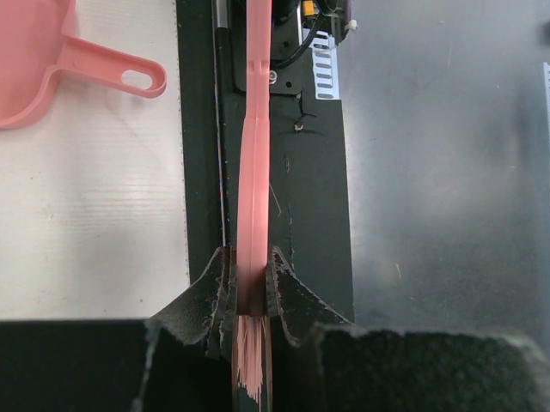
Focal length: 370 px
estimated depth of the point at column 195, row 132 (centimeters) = 34.2
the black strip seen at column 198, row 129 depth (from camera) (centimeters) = 34.3
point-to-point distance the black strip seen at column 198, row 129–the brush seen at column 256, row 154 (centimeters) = 22.7
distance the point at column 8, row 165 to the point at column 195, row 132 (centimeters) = 15.1
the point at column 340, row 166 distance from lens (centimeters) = 39.0
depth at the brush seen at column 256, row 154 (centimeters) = 13.1
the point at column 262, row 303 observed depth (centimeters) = 12.6
